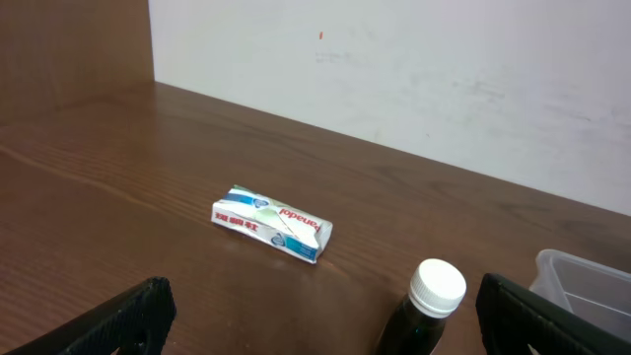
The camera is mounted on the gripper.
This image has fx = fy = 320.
**If you listed the objects in the order a Hebrew reader scans a line, which comes first, the white cap at column 436, row 287 or the white Panadol packet at column 271, row 224?**
the white cap

**If a sheet were pulled sideways across the picture so it covered the white Panadol packet at column 271, row 224 before the white cap at column 436, row 287, which side would it come from, left or right?**
left

**Would the white cap at column 436, row 287 need a longer hook than the white Panadol packet at column 271, row 224 to pull it in to the camera?**
no

**If a flash went off at the camera, which object would its light reach first, the white cap at column 436, row 287 or the white Panadol packet at column 271, row 224?**
the white cap

